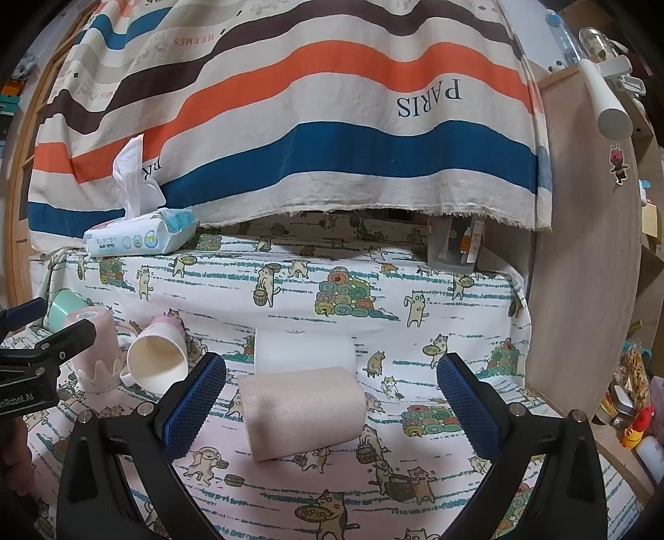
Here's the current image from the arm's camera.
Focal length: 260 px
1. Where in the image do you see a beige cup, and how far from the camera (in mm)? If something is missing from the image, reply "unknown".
x=302, y=411, 177 mm
